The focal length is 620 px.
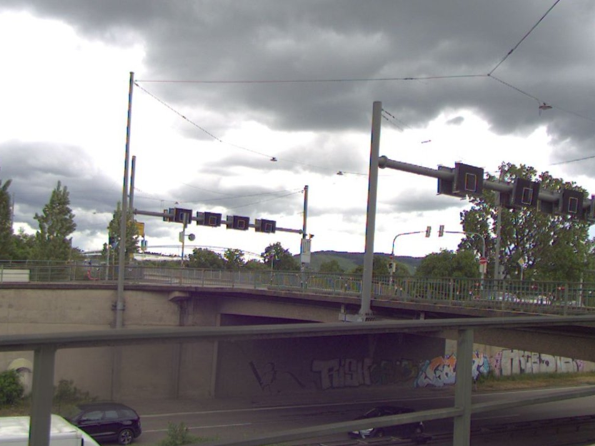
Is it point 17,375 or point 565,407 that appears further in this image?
point 565,407

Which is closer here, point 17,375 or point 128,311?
point 17,375

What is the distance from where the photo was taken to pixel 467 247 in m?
76.3

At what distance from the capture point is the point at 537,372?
192ft

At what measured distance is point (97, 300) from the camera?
33.6 metres

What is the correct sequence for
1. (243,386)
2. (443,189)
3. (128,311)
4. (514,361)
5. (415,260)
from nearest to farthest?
(443,189)
(128,311)
(243,386)
(514,361)
(415,260)

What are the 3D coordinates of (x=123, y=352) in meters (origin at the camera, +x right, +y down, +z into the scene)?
(-10.05, 7.17, 34.18)

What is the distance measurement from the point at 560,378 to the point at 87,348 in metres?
42.9

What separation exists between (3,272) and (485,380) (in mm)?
38376

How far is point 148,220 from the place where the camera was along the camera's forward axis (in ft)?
175

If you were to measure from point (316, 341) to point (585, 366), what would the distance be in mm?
35939

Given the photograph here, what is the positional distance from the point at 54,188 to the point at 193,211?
617 inches

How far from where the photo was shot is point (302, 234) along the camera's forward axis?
64.6 meters

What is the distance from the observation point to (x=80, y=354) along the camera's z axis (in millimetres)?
32715

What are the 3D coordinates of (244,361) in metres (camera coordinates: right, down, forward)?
(-3.47, 8.58, 38.89)

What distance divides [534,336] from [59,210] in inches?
1332

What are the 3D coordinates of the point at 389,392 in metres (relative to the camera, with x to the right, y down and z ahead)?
(6.30, 11.36, 43.09)

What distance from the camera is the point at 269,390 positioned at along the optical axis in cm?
3978

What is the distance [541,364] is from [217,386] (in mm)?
36994

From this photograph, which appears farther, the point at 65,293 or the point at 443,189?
the point at 65,293

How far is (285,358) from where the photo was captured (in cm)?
4106

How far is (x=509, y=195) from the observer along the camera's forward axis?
31077 millimetres

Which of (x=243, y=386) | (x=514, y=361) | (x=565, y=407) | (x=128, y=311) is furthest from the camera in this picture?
(x=514, y=361)
